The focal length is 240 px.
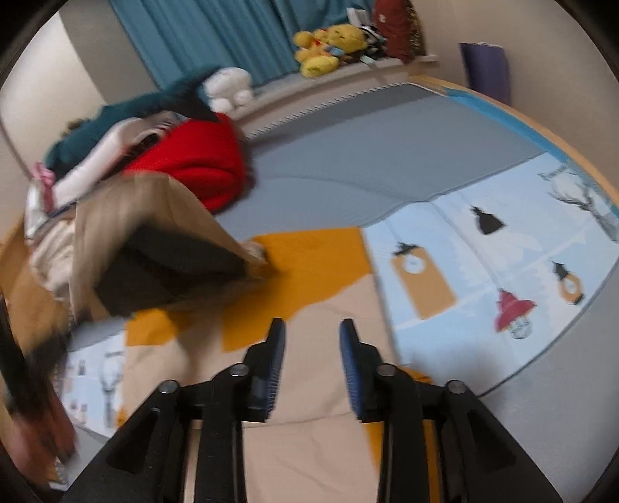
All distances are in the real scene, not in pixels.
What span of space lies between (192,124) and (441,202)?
0.731 m

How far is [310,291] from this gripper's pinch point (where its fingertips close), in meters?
0.222

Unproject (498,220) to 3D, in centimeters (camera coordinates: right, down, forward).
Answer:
(32.0, -7.1, 30.6)

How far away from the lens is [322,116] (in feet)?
2.647

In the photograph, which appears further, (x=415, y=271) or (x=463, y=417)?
(x=415, y=271)

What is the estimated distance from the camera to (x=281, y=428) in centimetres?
24.6

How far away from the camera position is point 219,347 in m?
0.329

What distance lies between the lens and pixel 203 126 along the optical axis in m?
0.599

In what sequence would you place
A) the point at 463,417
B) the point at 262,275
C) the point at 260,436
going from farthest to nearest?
1. the point at 262,275
2. the point at 260,436
3. the point at 463,417

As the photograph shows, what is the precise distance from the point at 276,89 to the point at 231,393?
3.848 feet

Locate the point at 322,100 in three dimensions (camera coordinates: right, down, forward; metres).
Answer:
(0.055, -0.701, 0.858)

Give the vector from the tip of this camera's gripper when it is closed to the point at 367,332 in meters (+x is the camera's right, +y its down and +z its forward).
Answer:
(0.071, 0.052, 0.152)

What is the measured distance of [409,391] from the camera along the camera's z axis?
6.2 centimetres

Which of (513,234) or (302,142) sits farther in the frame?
(302,142)

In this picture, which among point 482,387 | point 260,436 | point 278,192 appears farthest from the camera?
point 278,192

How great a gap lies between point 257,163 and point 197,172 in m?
0.268

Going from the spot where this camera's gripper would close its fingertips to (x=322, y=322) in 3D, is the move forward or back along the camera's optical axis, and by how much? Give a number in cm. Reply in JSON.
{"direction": "forward", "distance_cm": 18.7}

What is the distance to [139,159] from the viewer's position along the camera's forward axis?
1.627 feet

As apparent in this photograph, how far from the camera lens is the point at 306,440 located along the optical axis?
0.227m

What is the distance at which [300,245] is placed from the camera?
41.3 cm

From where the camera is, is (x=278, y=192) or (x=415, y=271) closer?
(x=415, y=271)

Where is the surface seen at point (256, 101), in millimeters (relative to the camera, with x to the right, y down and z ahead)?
(-228, -684, 831)

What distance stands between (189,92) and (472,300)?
840 mm

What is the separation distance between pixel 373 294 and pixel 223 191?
1.547 ft

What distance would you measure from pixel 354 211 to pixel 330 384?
0.302m

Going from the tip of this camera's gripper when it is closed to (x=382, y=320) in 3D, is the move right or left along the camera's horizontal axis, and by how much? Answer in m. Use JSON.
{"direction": "right", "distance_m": 0.089}

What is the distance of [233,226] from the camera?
0.551 m
